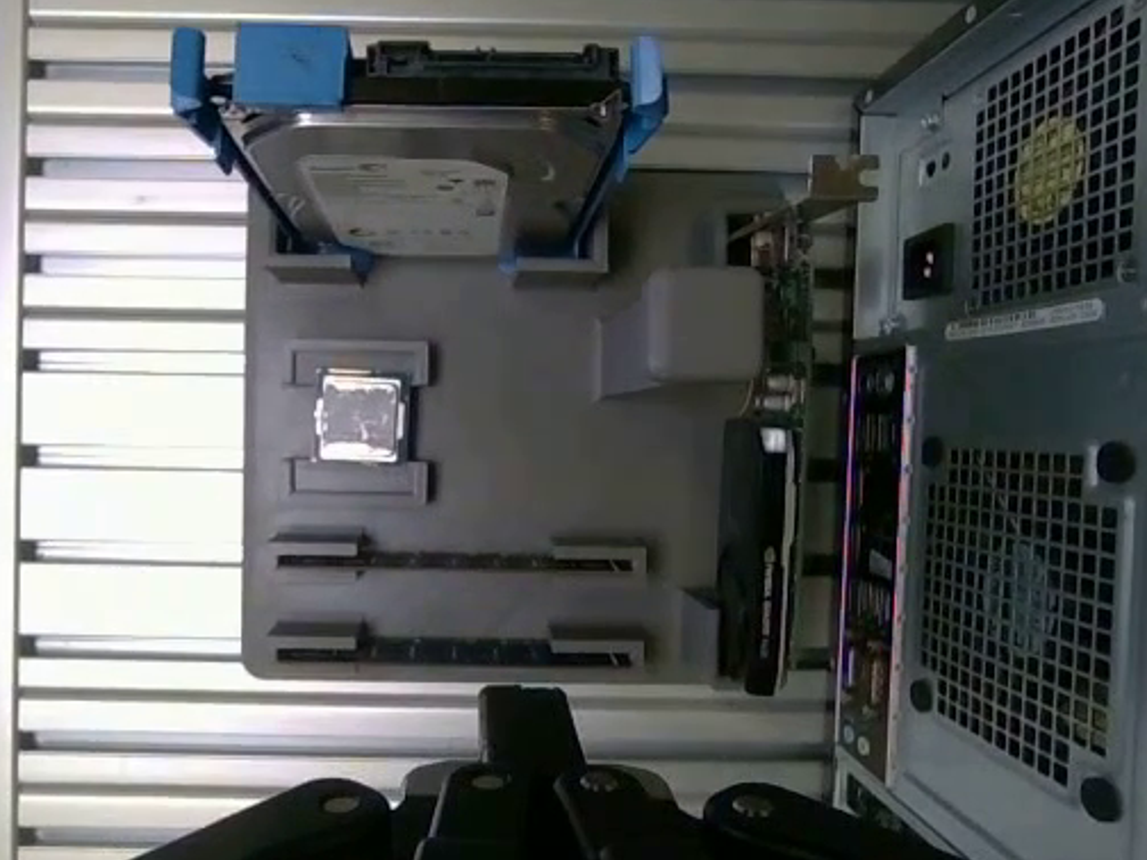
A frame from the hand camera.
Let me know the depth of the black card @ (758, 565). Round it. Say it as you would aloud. Eleven inches.
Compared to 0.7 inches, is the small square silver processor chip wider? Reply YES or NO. YES.
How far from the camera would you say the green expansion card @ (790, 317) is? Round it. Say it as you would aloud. Twelve inches.
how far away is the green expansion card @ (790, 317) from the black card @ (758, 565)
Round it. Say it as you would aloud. Three inches.
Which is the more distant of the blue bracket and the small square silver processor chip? The small square silver processor chip.
